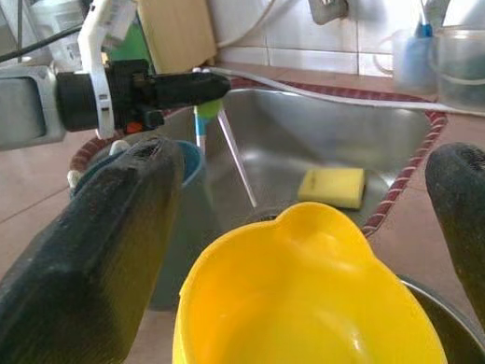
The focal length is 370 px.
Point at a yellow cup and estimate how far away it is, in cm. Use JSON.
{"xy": [304, 299], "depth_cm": 18.8}
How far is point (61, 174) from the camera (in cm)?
45.4
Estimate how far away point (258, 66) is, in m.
0.744
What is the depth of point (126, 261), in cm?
6.4
